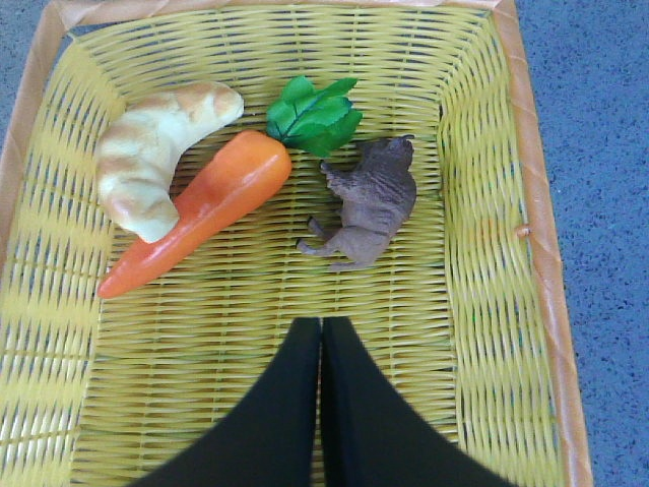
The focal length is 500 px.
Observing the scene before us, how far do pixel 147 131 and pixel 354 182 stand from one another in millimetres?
125

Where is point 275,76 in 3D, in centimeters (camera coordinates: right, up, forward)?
(-3.3, 11.1, 33.2)

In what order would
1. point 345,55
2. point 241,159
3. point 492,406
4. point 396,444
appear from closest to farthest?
point 396,444 → point 492,406 → point 241,159 → point 345,55

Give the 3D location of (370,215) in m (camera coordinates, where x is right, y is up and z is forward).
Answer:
(0.027, 0.017, 0.297)

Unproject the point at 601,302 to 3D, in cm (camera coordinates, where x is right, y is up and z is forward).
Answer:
(17.0, -3.6, 31.2)

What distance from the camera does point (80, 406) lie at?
0.29 meters

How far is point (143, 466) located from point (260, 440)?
0.25m

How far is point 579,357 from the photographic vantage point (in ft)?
0.99

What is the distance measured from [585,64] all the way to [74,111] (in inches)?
13.54

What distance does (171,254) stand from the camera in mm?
298

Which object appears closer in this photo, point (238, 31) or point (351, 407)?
point (351, 407)

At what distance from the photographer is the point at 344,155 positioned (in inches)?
12.92

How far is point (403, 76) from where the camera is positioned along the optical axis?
334 millimetres

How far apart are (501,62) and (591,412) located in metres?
0.21

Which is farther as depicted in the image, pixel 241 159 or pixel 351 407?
pixel 241 159

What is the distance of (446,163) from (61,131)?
236 mm

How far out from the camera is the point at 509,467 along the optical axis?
0.25 m

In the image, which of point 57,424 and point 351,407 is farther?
point 57,424

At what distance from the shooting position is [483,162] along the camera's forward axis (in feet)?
0.96

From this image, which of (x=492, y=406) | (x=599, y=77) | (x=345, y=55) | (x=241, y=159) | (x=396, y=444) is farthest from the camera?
(x=599, y=77)

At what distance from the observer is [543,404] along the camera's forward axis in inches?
9.45

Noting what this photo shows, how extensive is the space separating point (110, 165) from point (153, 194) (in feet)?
0.10

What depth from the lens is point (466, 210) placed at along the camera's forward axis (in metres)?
0.30
